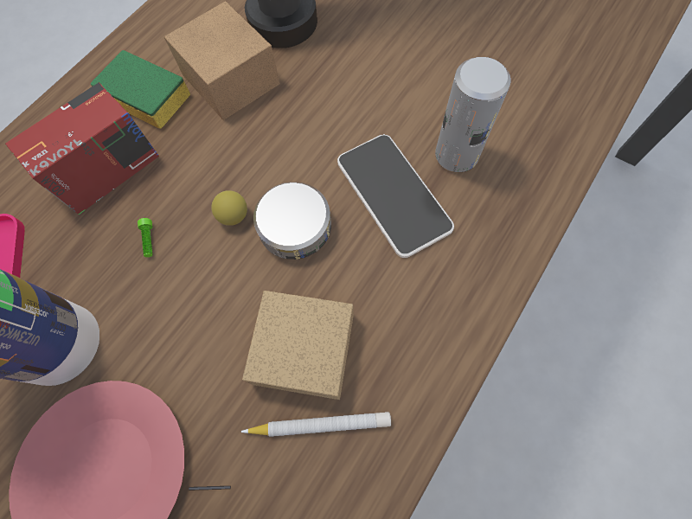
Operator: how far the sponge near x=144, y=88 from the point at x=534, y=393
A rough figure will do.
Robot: I'd say 112 centimeters.
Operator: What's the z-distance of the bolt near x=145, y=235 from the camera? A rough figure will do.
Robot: The depth is 52 centimeters.
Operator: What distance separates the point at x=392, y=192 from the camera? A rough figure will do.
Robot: 53 centimeters.
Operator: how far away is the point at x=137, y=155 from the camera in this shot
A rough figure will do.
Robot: Around 54 centimeters.
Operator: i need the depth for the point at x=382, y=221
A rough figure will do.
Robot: Somewhere near 52 centimeters.
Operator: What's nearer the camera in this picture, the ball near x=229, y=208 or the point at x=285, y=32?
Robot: Closer: the ball near x=229, y=208
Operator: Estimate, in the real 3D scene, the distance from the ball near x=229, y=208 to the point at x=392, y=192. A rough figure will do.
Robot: Best guess: 19 centimeters.
